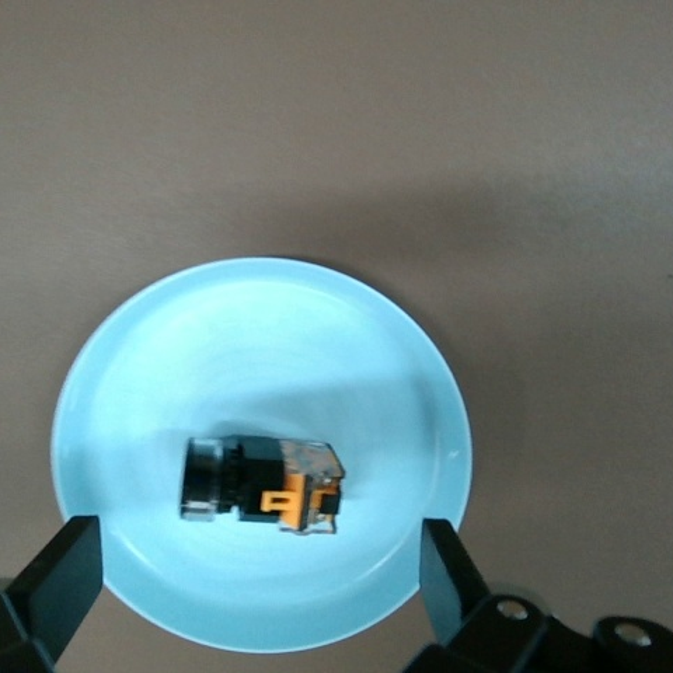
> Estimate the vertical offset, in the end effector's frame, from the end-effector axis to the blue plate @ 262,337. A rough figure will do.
2 in up
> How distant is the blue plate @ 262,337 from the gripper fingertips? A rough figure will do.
roughly 4 in
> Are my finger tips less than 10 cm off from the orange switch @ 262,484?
yes
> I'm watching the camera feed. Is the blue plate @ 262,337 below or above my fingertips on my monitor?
above
